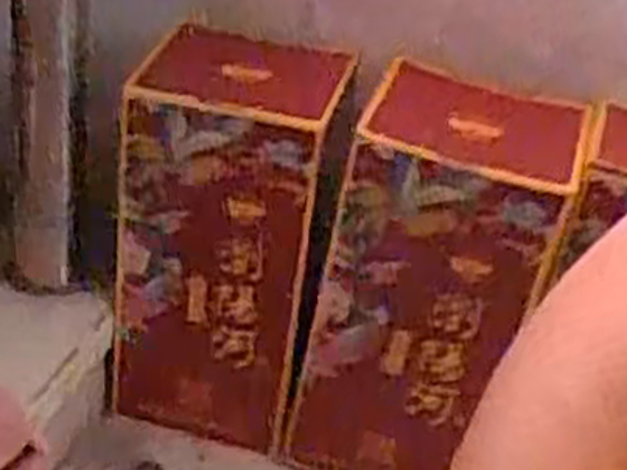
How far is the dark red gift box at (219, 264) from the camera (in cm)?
87.6
